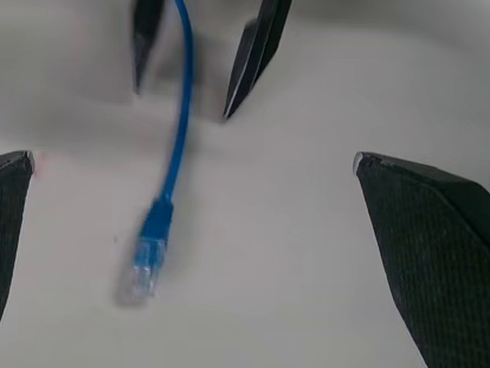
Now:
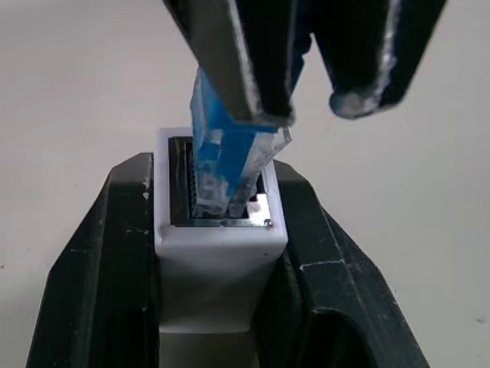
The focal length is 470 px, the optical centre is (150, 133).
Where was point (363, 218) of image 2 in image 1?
[246, 174]
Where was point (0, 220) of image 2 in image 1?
[94, 128]
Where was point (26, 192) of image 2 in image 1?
[107, 120]
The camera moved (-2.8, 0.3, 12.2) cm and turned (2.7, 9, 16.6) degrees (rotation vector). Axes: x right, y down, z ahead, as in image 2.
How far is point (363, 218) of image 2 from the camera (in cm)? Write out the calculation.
In image 1: (246, 174)
Lens distortion: small
With the camera's turn undone = (246, 174) rotated by (-2.7, -9, -16.6) degrees = (183, 177)
Disparity in x = 183 - 363 = -180 px
Pixels from centre = 183 - 150 = 33 px
Depth = (focal length · move right - pixels from centre · move ahead) / disparity = (470 · (-2.8) - 33 · 12.2) / (-180) = (-1316 - 402.6) / (-180) = -1718.6 / (-180) = 9.5 cm
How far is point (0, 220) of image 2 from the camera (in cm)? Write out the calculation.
In image 1: (94, 128)
Lens distortion: small
With the camera's turn undone = (94, 128) rotated by (-2.7, -9, -16.6) degrees = (22, 178)
Disparity in y = 178 - 220 = -42 px
Pixels from centre = 178 - 133 = 45 px
Depth = (focal length · move down - pixels from centre · move ahead) / disparity = (470 · 0.3 - 45 · 12.2) / (-42) = (141 - 549) / (-42) = -408 / (-42) = 9.7 cm
